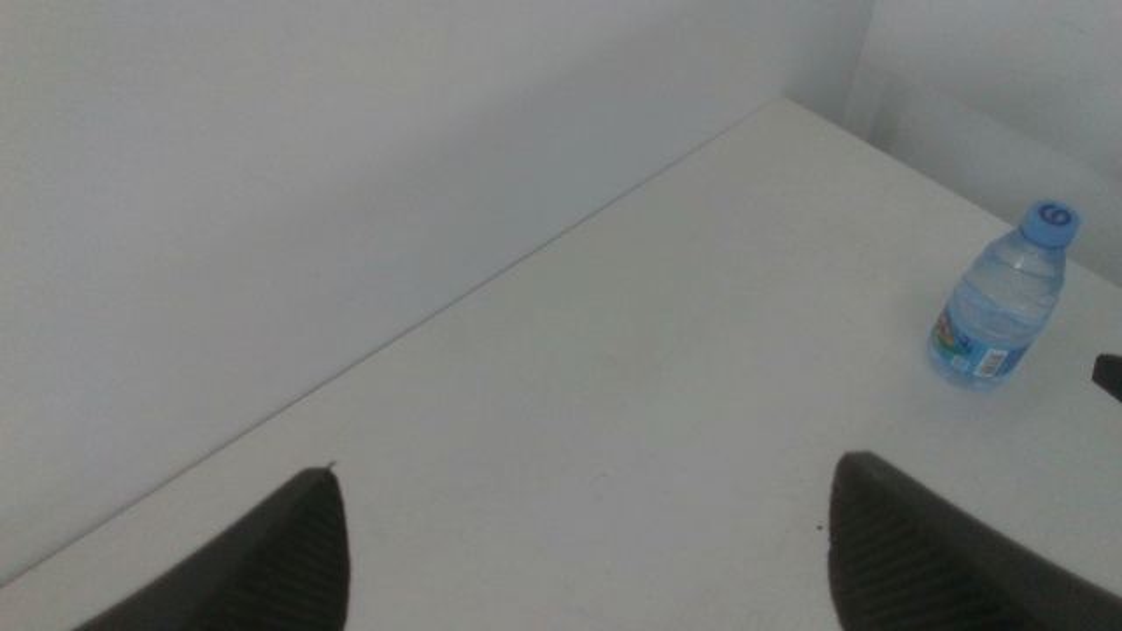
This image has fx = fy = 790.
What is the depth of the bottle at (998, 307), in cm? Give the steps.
Physical size ≈ 15.2 cm
Edges: (951, 379), (1067, 205)
Size in the image = √((1067 − 951)² + (379 − 205)²) = 209 px
Distance = focal length × physical size / size in the image = 790 × 15.2 / 209 = 57.5 cm
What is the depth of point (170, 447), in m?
0.592
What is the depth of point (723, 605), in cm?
53.3
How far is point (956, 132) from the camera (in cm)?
87.8
